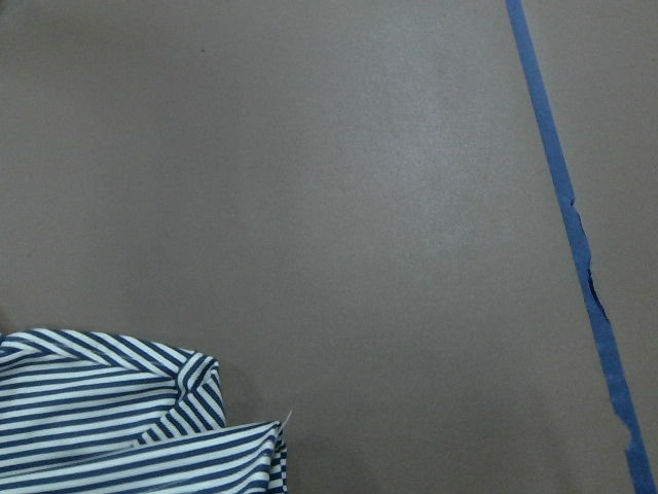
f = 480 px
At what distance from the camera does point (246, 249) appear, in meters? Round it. 0.29 meters
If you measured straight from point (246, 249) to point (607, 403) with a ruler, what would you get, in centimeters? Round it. 21 centimeters
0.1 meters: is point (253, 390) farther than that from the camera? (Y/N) Y
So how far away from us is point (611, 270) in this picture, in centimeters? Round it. 26 centimeters
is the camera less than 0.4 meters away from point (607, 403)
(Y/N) Y
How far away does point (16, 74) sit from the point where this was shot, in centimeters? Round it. 34 centimeters
